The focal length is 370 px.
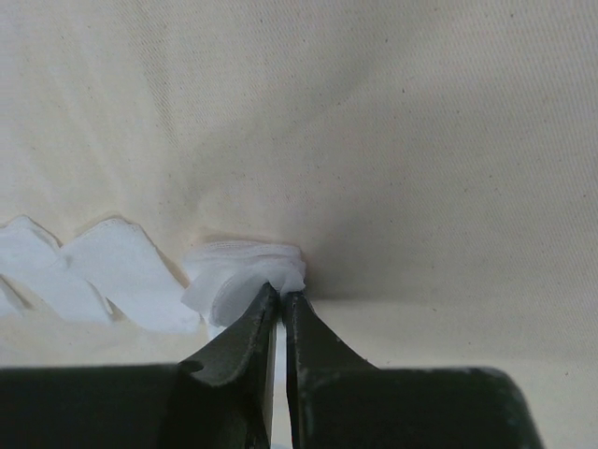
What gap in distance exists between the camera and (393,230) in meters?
0.12

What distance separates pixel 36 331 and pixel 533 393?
0.940 ft

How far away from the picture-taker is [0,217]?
16.8cm

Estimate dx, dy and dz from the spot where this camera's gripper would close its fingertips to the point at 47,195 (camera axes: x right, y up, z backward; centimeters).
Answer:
(-10.0, 3.8, -0.3)

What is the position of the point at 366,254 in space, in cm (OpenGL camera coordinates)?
(2.2, -1.0, -12.7)

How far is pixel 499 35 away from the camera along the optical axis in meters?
0.08

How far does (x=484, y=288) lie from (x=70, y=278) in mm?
190

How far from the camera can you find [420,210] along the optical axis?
111 mm

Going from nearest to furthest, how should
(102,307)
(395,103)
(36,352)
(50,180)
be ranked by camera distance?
1. (395,103)
2. (50,180)
3. (102,307)
4. (36,352)

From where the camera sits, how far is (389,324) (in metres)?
0.15

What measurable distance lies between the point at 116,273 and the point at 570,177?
0.589 feet

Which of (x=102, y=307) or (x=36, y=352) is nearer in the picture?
(x=102, y=307)

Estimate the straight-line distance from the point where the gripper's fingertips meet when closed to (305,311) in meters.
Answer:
0.04

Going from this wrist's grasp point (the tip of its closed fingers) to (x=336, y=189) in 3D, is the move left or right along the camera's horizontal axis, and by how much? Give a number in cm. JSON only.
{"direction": "right", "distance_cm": 1.8}

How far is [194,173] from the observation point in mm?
124

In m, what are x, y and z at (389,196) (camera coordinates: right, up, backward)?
(0.026, 0.009, -0.111)

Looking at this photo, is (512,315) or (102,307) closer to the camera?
(512,315)

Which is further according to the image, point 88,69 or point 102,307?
point 102,307

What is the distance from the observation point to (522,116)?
88 millimetres

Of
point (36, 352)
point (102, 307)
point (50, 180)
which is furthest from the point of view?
point (36, 352)

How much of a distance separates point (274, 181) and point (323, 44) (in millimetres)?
44

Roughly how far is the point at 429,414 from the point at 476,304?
0.11 m

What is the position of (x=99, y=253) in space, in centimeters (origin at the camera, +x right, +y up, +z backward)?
(-9.2, -1.1, -16.2)

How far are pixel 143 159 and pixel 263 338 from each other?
0.08 meters

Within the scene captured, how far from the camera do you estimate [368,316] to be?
0.15m

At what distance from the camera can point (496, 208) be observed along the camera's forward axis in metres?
0.10

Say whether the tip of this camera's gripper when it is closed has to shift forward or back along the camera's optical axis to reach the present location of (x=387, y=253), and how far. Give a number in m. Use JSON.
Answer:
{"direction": "back", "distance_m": 0.023}
